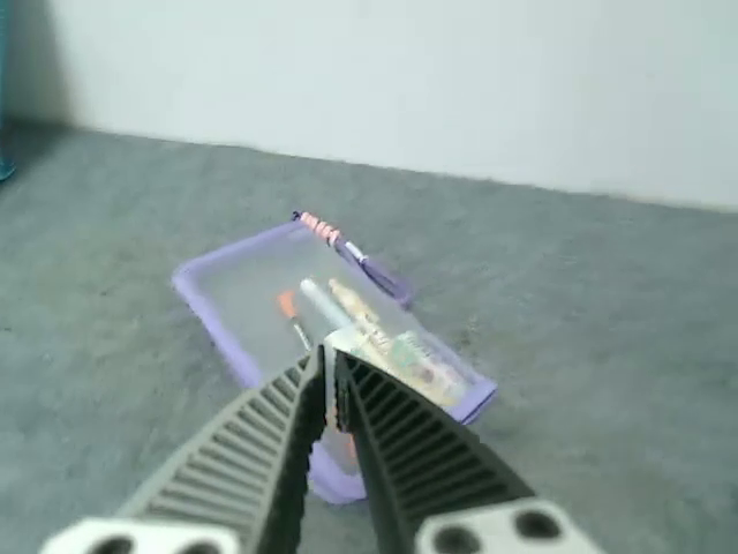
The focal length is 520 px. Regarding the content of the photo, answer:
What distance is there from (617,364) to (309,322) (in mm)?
239

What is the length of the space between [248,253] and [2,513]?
0.791 feet

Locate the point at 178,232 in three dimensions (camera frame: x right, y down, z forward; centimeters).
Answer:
(-16.3, -3.9, 44.8)

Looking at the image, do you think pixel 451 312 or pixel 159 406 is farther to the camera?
pixel 451 312

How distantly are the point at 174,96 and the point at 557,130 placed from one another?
0.40 m

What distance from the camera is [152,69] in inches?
20.07

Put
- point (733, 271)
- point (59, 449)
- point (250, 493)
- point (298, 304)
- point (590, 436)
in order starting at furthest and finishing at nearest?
point (733, 271) → point (298, 304) → point (590, 436) → point (59, 449) → point (250, 493)

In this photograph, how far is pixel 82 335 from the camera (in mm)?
353

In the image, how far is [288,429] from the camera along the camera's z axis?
10.0cm

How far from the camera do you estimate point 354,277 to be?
17.17 inches

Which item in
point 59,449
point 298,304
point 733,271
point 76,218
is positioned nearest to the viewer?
point 59,449

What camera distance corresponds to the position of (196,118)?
0.54 m

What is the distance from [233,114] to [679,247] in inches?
19.03

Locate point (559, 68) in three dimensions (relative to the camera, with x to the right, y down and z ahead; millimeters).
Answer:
(187, -203, 509)

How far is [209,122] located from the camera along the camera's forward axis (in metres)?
0.55

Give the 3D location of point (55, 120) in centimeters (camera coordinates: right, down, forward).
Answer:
(-32.5, -16.4, 54.5)

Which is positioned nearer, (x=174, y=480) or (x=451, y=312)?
(x=174, y=480)

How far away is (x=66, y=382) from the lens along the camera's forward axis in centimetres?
32.4

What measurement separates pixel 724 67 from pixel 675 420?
0.36m

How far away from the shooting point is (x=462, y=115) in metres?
0.54

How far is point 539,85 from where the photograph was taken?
0.52 m

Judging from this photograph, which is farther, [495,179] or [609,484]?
[495,179]

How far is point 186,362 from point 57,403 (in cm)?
7.6
